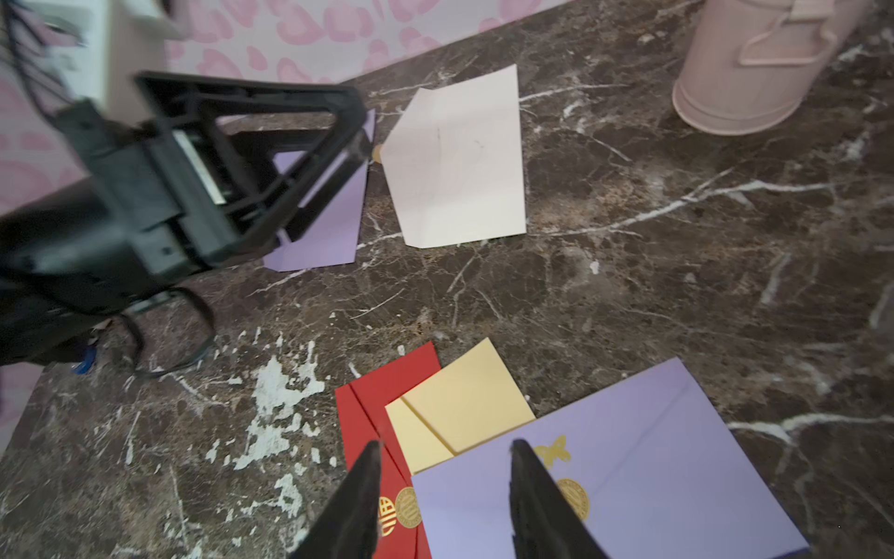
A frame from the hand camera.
(1) how far to the lavender envelope seen at x=678, y=497 from gripper tips in each direction
I need it in millimetres. Format: JSON Positive means right and up and forward.
Solution: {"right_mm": 152, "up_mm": -121, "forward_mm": 62}
(2) how far to the round gold seal seen at x=405, y=503 from gripper tips in each direction
I need it in millimetres. Format: JSON Positive means right and up and forward.
Solution: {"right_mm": -33, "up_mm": -178, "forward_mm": 90}
(3) What is the Euclidean distance from the gripper fingertips to the lilac envelope seen at x=327, y=245, in millimetres? Format: JSON
Solution: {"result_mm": 335}
